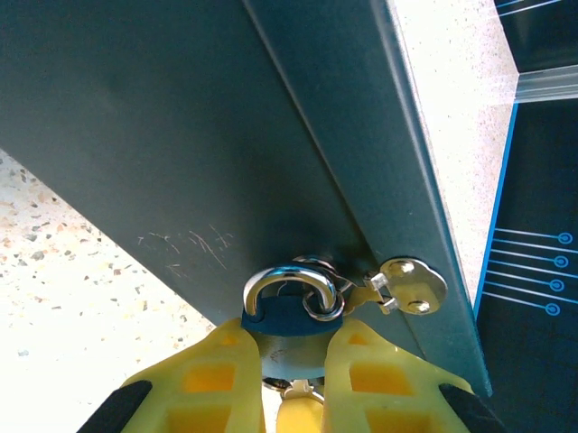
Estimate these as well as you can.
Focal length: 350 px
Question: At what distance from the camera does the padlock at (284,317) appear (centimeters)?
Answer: 8.3 centimetres

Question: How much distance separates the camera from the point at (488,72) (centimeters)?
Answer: 46.2 centimetres

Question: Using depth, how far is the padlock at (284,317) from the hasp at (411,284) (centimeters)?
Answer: 3.0 centimetres

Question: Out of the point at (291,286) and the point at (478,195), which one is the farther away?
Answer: the point at (478,195)

